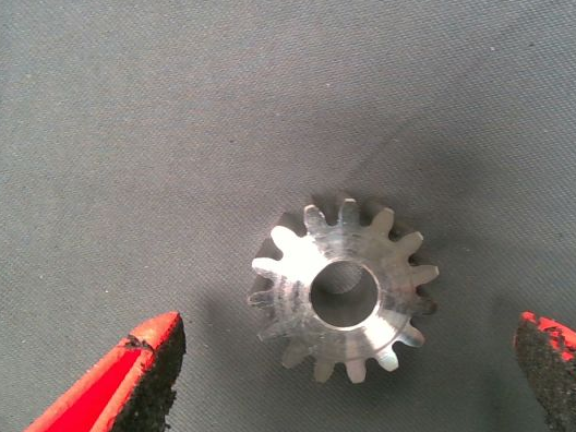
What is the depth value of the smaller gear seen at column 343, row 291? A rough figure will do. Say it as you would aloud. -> eleven centimetres
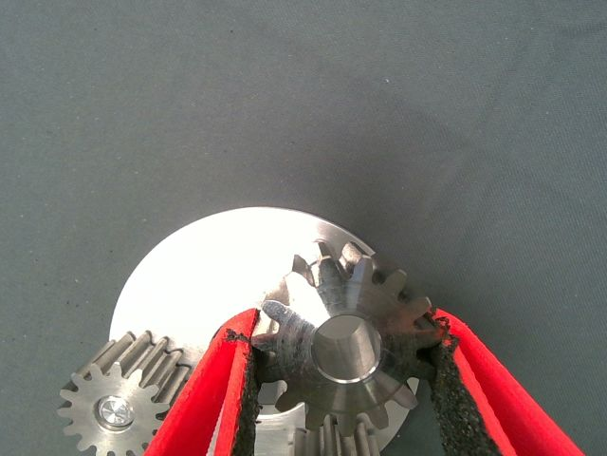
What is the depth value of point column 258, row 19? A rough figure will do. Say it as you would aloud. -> fourteen centimetres
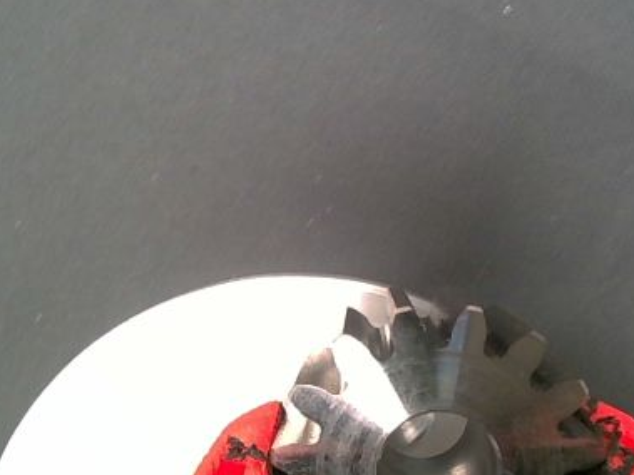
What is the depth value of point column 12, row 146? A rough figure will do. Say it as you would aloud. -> thirteen centimetres
